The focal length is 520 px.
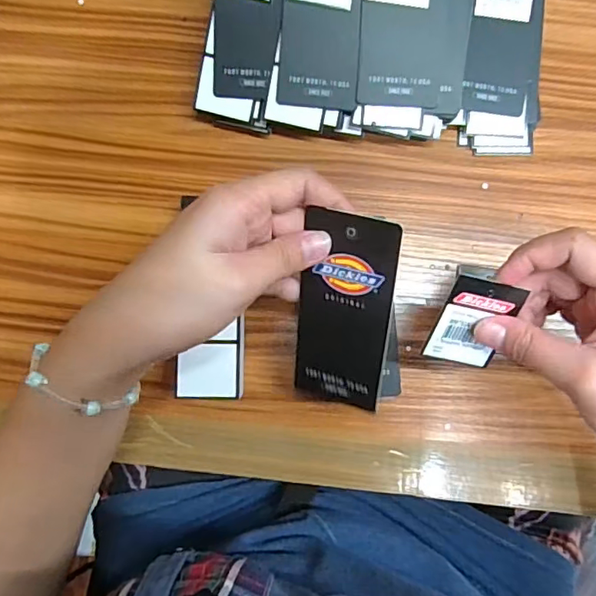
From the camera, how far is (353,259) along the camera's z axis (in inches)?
9.91

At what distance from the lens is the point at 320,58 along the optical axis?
12.16 inches

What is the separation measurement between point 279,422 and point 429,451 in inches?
3.78

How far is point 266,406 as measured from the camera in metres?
0.330

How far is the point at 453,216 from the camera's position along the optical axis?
329mm

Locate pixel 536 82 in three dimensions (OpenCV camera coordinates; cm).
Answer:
(15.1, -13.6, 31.9)

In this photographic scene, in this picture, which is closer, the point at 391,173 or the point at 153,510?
the point at 391,173

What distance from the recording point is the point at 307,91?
31.4 centimetres

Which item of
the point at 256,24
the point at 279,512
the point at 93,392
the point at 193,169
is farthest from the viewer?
the point at 279,512

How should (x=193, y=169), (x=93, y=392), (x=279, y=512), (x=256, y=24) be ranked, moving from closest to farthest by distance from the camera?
(x=93, y=392) < (x=256, y=24) < (x=193, y=169) < (x=279, y=512)

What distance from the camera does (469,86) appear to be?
31.6cm

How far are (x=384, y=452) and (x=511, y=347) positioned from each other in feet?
0.391

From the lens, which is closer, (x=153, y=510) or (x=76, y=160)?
(x=76, y=160)

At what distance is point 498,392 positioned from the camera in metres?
0.319

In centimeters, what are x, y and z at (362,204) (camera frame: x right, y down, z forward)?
(4.2, -6.0, 33.2)

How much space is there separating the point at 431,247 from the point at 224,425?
171 mm

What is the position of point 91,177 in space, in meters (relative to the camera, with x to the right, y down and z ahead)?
(-0.133, -0.078, 0.348)

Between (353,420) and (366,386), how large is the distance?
57 mm

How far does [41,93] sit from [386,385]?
0.295m

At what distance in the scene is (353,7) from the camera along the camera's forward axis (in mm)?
299

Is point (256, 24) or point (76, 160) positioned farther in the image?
point (76, 160)

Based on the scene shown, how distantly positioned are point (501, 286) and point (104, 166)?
10.18 inches

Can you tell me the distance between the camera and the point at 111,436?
0.264 metres
